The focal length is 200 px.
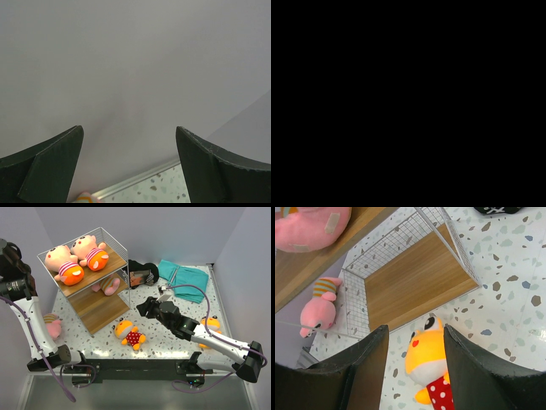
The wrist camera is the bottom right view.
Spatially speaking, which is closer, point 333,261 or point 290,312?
point 333,261

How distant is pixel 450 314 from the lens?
0.403 meters

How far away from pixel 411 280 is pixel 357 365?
0.409m

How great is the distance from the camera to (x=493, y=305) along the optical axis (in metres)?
0.357

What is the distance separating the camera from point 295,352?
2.249 ft

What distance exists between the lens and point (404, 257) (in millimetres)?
513

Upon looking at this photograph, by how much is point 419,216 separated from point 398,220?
10.0 cm

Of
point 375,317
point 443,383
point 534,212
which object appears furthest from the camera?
point 375,317

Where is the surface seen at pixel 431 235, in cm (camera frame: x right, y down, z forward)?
(5.2, -17.8, 47.9)

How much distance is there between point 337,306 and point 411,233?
1.098 feet

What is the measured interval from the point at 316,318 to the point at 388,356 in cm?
24.9

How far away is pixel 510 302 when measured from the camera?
33.9cm

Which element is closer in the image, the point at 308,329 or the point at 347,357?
the point at 347,357

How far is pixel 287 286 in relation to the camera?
0.297 m

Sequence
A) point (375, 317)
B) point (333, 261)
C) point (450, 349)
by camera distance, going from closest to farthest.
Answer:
point (450, 349)
point (333, 261)
point (375, 317)

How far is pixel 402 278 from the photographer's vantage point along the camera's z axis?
1.623ft

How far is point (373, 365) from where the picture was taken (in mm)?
100

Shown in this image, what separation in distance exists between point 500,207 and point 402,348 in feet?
1.174

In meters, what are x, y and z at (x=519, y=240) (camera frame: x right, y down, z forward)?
(0.204, -0.127, 0.359)

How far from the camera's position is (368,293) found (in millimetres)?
558

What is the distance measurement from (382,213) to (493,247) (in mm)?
271

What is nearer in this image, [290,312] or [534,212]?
[534,212]

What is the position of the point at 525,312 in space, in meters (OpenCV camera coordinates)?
(0.192, 0.008, 0.322)
